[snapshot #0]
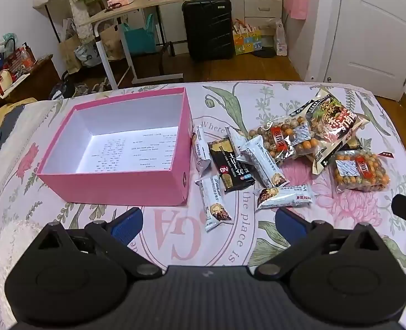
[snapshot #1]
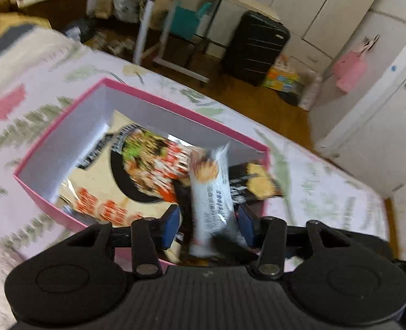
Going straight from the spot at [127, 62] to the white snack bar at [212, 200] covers 50.2cm.
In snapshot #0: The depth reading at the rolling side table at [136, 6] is 73.6cm.
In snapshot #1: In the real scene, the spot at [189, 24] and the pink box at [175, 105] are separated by 123.7cm, point to point.
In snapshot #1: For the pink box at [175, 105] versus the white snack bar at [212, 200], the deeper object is the pink box.
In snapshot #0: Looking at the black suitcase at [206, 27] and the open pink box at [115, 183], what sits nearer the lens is the open pink box.
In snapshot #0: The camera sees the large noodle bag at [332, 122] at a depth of 34.2cm.
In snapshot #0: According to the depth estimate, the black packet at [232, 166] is 38.4cm from the camera.
